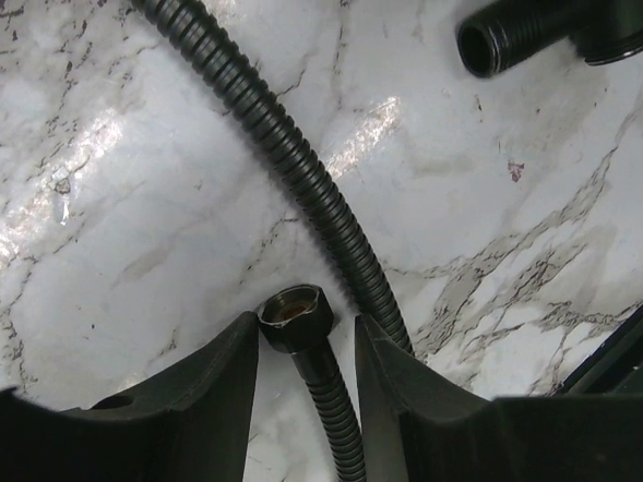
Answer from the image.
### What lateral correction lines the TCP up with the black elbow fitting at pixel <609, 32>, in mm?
right 98 millimeters

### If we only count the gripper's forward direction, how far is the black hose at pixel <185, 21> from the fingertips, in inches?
1.5 inches

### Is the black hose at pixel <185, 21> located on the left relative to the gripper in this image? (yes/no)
yes

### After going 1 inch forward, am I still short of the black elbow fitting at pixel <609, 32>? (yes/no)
yes

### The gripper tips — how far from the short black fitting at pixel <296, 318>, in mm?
10 millimeters

